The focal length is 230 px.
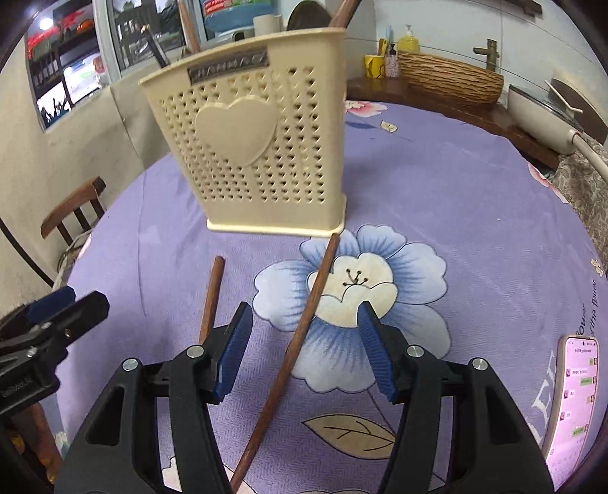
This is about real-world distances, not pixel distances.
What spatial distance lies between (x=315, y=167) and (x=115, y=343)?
0.716ft

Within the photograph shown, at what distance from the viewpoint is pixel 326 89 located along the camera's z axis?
4.10 inches

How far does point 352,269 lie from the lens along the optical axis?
0.560ft

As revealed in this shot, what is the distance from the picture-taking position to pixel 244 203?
18.5 cm

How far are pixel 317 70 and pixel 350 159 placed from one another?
0.188 m

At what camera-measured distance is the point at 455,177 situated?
0.232 meters

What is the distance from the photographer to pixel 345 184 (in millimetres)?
241

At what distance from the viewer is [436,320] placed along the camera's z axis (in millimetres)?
133

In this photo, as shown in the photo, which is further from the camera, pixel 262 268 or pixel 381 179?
pixel 381 179

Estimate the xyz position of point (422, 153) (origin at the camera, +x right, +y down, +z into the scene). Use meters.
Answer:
(0.164, -0.127, 0.276)

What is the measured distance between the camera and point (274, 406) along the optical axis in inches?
4.37

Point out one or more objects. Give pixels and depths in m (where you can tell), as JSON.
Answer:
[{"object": "woven basket", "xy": [448, 76], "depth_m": 0.421}, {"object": "lit phone", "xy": [573, 398]}, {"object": "utensil holder", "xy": [262, 144], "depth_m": 0.137}, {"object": "shorter chopstick", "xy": [213, 296], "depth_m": 0.163}, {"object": "large blue printed flower", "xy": [380, 274], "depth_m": 0.164}, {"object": "longer chopstick", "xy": [300, 334], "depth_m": 0.140}]

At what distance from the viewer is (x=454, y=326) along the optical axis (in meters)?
0.126

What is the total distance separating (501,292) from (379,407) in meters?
0.128

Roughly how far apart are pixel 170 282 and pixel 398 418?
0.658ft

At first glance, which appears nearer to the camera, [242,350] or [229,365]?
[229,365]

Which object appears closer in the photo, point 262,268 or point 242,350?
point 242,350

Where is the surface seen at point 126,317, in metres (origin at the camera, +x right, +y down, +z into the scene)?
(-0.158, 0.065, 0.156)
